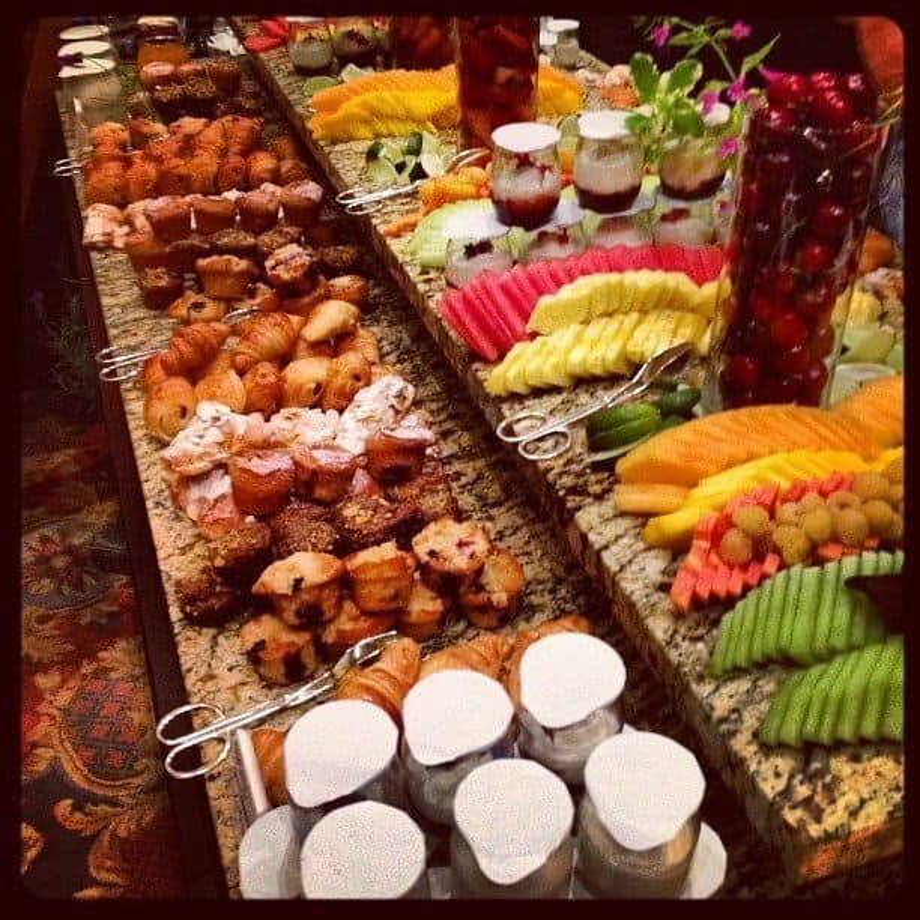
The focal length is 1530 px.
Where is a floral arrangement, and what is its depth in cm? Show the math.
Location: (684, 78)
Edge pixels: (656, 161), (720, 20)
Span in the image = sqrt((720 - 656)^2 + (161 - 20)^2) = 155 px
Physical span: about 14.0 cm
Depth = focal length * physical span / span in the image = 1530 * 14.0 / 155 = 138.2 cm
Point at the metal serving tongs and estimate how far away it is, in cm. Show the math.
Location: (259, 711)
Edge pixels: (166, 756), (397, 636)
Span in the image = sqrt((397 - 166)^2 + (756 - 636)^2) = 260 px
Physical span: about 20.3 cm
Depth = focal length * physical span / span in the image = 1530 * 20.3 / 260 = 119.5 cm
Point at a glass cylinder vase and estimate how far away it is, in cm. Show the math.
Location: (789, 259)
Edge pixels: (759, 403), (820, 124)
Span in the image = sqrt((820 - 759)^2 + (403 - 124)^2) = 286 px
Physical span: about 20.8 cm
Depth = focal length * physical span / span in the image = 1530 * 20.8 / 286 = 111.3 cm
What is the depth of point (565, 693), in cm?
101.4
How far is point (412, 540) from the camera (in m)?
1.301
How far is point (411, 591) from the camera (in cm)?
126.6
